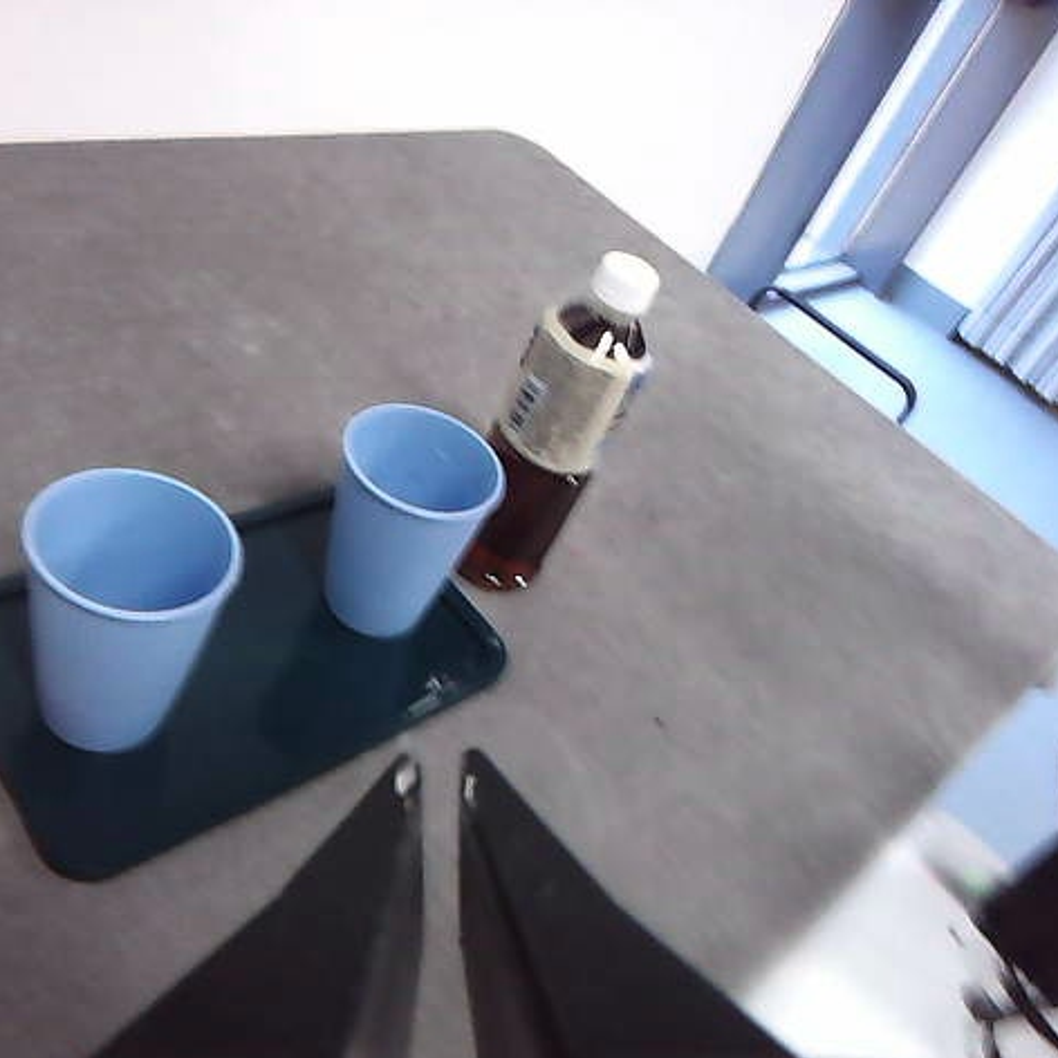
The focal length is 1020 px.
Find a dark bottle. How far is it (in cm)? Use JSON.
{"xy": [588, 359], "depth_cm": 52.1}
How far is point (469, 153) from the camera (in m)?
1.114
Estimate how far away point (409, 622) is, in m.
0.571
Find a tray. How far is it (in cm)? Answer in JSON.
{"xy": [294, 693], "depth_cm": 52.5}
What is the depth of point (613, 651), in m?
0.630
